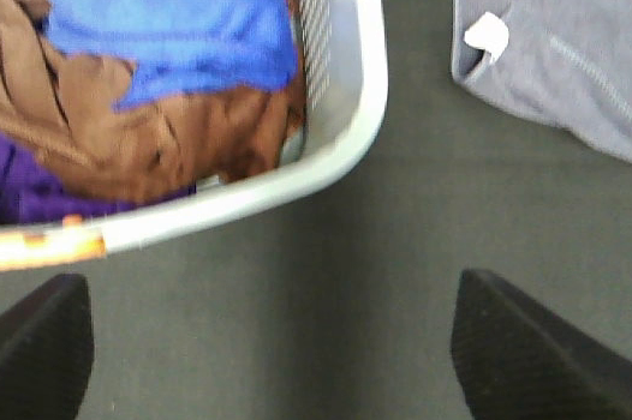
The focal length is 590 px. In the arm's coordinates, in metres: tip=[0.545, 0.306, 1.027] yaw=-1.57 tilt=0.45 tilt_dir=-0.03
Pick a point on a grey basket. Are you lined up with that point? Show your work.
Grey basket: at (364, 77)
Spot straight below the gripper: (256, 239)
Error right in the picture ≈ 0.040 m
Error up in the picture ≈ 0.074 m
Picture right, in the arm's axes = (cos(yaw), sin(yaw)) = (cos(-1.57), sin(-1.57)) = (0.001, -1.000)
Picture up, in the arm's axes = (-sin(yaw), cos(yaw)) = (1.000, 0.001)
Move = error right × picture right + error up × picture up = 0.040 × (0.001, -1.000) + 0.074 × (1.000, 0.001) = (0.074, -0.040) m
New position = tip + move = (0.545, 0.306) + (0.074, -0.040) = (0.619, 0.266) m
Length of the move = √(0.074² + (-0.040)²) = 0.084 m
Lined up (within 0.02 m)? 0.084 ≥ 0.02, so no
